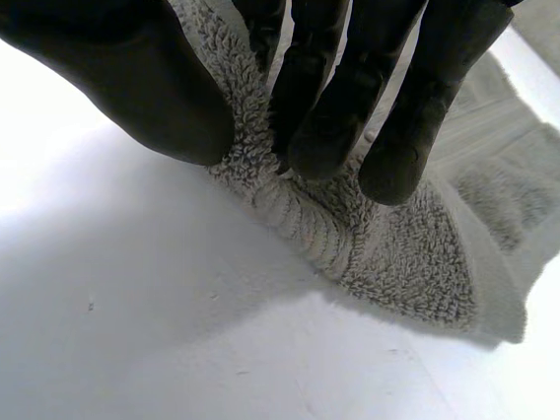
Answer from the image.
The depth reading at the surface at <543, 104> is 46.0 cm.
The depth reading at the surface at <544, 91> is 48.5 cm.
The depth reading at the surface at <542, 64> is 53.5 cm.
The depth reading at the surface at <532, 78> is 48.8 cm.
